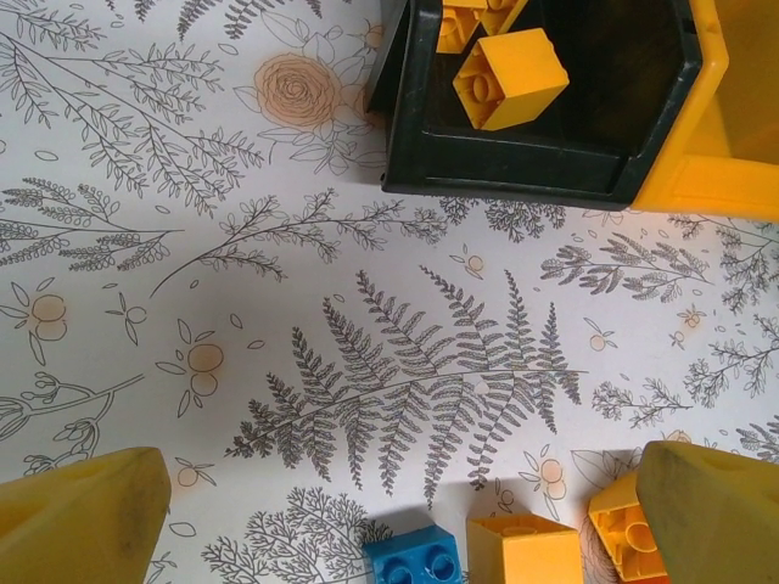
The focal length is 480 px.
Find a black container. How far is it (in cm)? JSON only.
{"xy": [628, 54], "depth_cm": 20.7}
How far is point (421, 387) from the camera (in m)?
0.204
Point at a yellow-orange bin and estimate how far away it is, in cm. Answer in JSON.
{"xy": [715, 167], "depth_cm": 22.0}
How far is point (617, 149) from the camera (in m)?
0.207
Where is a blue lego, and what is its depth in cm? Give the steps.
Position in the image: (420, 556)
Edges: (366, 554), (457, 554)
Size in the image = 457 − 366 = 91 px
Real size ≈ 3.3 cm
Depth = focal length × real size ÷ size in the image = 480 × 3.3 ÷ 91 = 17.4 cm
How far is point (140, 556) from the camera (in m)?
0.085
